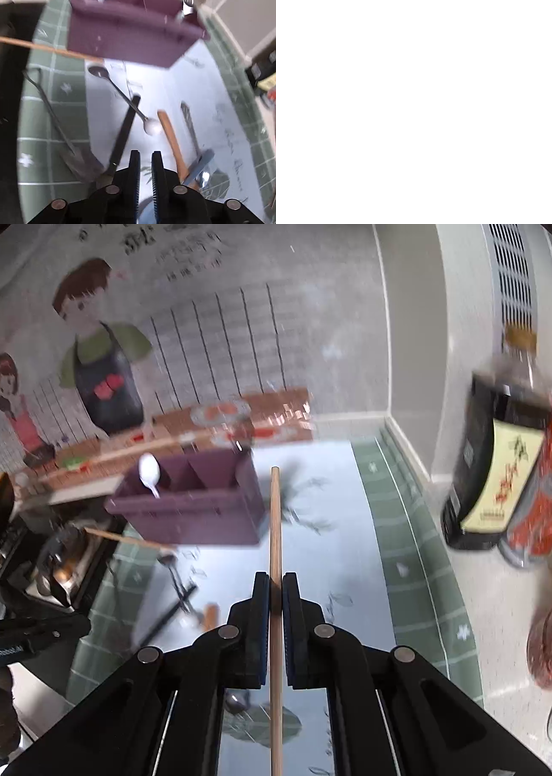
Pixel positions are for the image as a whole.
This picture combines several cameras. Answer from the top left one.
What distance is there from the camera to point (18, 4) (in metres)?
0.235

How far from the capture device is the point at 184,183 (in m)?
0.208

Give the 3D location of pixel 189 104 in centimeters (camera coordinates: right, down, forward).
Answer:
(8.7, -1.2, 28.8)

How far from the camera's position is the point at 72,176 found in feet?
0.552

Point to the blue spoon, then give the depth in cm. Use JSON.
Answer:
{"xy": [148, 221], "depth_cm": 17.6}

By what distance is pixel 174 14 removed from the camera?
25.9 cm

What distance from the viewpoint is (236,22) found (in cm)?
39.0

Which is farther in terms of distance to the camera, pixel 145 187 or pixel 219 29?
pixel 219 29

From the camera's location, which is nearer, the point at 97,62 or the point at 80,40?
the point at 80,40

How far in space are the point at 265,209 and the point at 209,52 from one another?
0.398 meters

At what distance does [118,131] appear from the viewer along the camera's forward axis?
21.7 cm

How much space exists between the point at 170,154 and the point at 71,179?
0.132 meters

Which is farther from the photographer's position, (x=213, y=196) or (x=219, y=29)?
(x=219, y=29)

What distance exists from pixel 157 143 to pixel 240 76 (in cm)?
29.9

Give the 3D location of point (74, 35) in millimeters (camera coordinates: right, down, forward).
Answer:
(-84, -100, 203)

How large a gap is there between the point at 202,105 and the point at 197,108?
16 mm

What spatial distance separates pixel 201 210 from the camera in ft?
0.205

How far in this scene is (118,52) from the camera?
24.7cm
